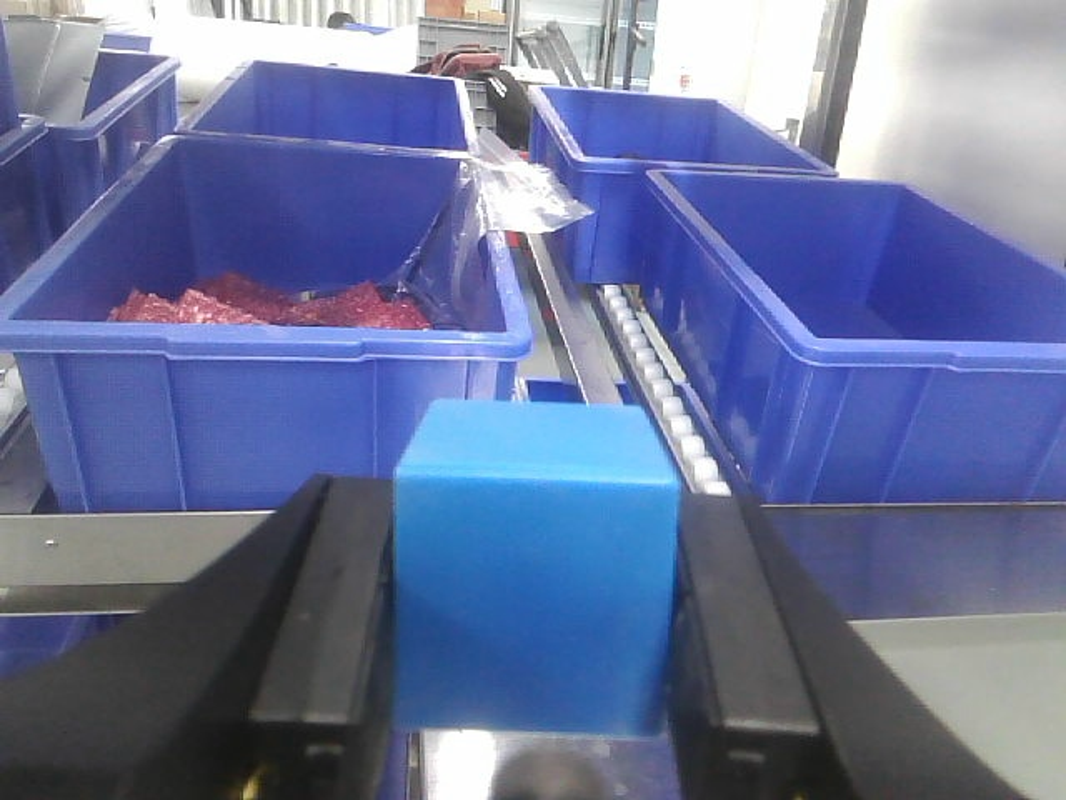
Grasp planning: width of the bright blue block?
A: 3.4 centimetres B: 1.8 centimetres
A: 3.4 centimetres
how far away is the bright blue block from the camera in this shot
A: 6.1 centimetres B: 15.8 centimetres C: 9.8 centimetres D: 3.8 centimetres
C: 9.8 centimetres
